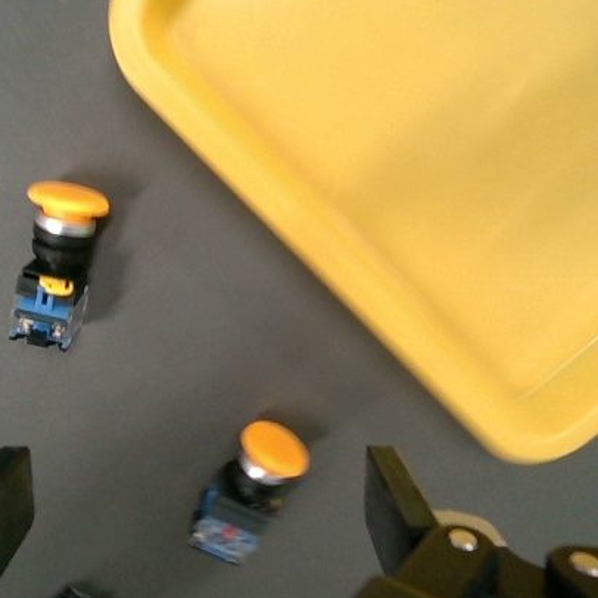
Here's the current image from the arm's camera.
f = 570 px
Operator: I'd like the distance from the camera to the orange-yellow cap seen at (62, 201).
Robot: About 0.266 metres.
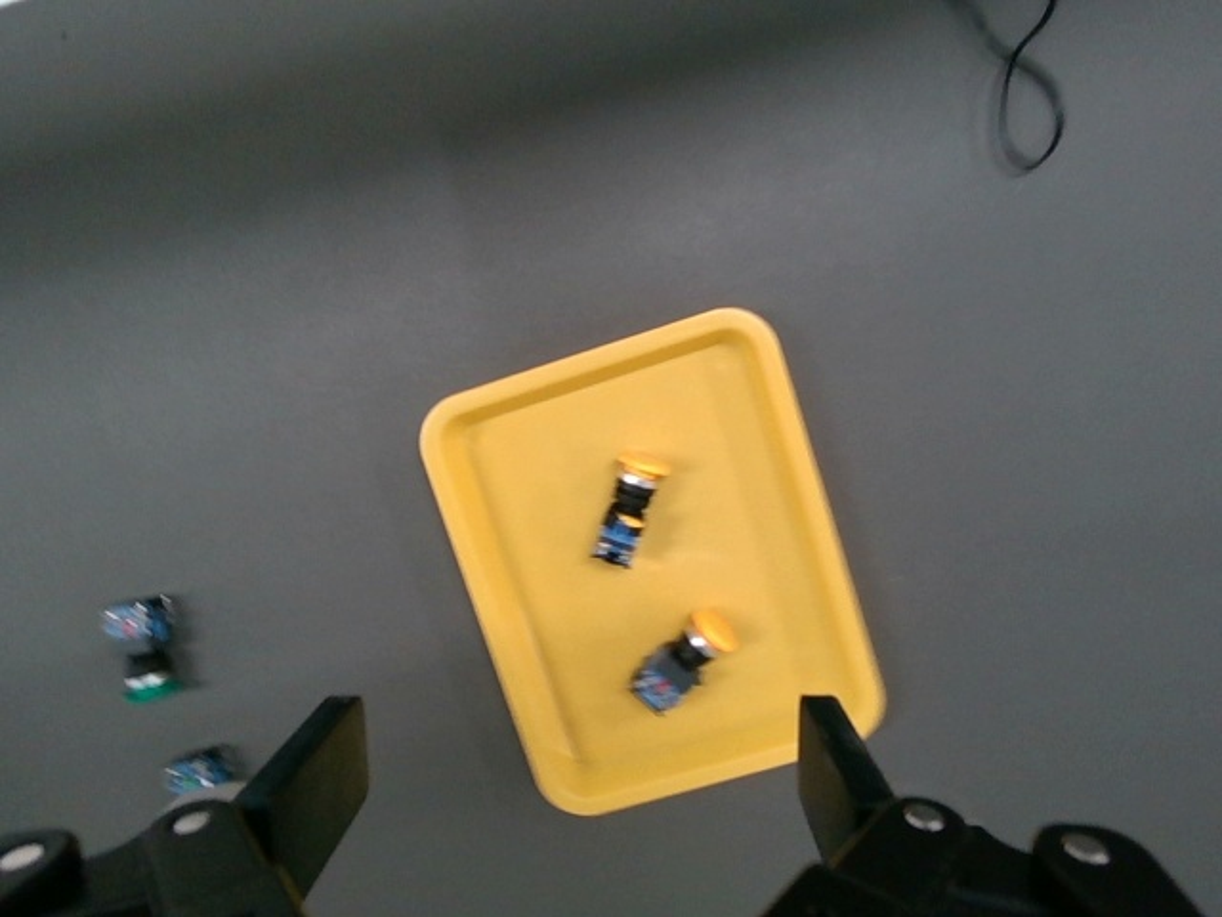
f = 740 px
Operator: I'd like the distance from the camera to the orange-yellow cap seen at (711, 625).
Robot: About 0.546 metres.
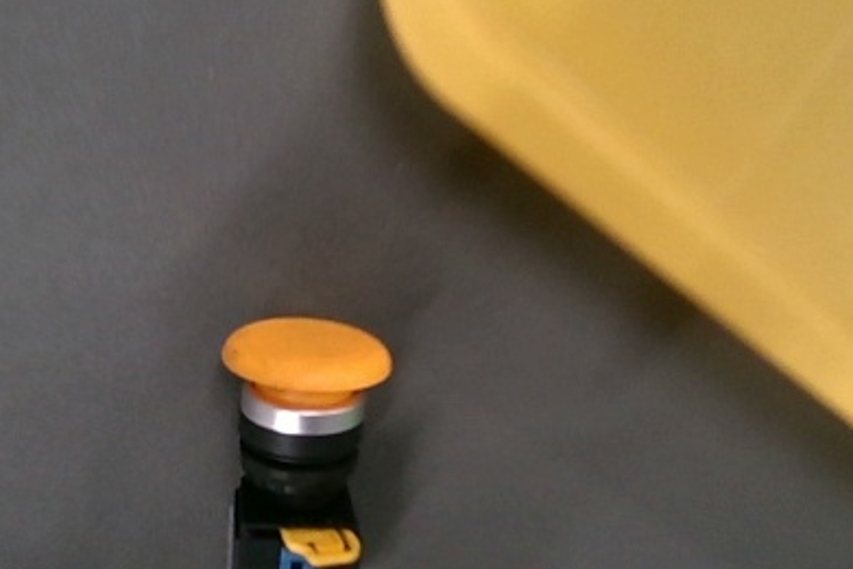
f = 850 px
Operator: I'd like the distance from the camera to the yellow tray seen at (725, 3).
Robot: About 0.206 metres.
